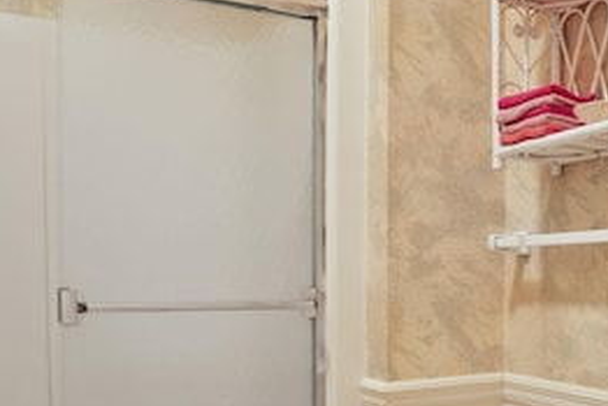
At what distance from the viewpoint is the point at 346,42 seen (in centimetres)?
171

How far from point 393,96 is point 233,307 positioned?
1.85 ft

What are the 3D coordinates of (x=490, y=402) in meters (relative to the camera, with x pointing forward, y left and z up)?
(1.64, -0.41, -0.45)

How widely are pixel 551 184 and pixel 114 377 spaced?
97 cm

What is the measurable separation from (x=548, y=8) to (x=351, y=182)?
0.55 metres

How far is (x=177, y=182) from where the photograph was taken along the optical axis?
5.56 feet

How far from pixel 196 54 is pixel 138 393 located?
0.71 meters

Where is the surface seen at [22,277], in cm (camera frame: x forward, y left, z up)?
(226, 73, -21)

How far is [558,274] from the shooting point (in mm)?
1515

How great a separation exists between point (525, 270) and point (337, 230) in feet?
1.37

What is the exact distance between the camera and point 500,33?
60.4 inches

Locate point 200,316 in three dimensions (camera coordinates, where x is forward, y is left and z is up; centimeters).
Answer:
(169, 21, -24)

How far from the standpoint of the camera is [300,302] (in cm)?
173

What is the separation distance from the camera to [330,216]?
1688 mm

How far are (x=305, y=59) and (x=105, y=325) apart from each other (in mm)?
705

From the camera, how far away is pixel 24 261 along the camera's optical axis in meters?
2.26

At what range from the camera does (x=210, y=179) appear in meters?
1.71

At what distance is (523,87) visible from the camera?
157cm
